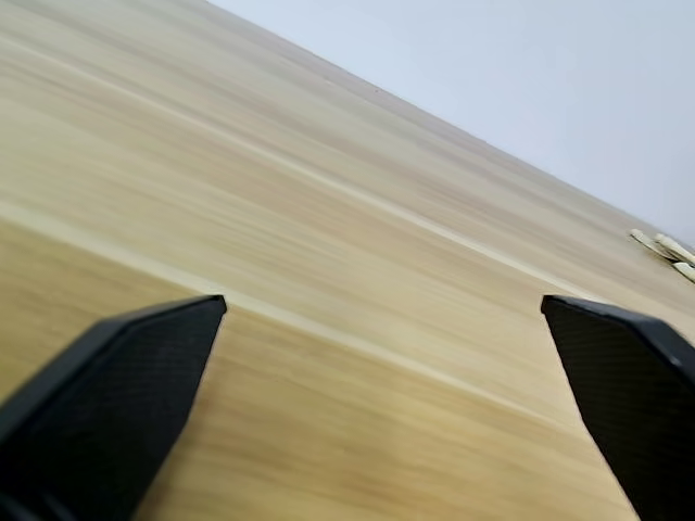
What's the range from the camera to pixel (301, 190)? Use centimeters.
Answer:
around 21.3 cm
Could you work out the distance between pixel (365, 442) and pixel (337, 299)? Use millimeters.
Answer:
around 63 mm
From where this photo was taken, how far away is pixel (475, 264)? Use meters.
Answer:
around 0.234 m
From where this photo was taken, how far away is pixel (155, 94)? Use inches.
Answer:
around 8.9 in
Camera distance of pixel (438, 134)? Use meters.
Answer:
around 0.488 m
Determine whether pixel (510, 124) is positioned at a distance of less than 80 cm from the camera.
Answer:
yes
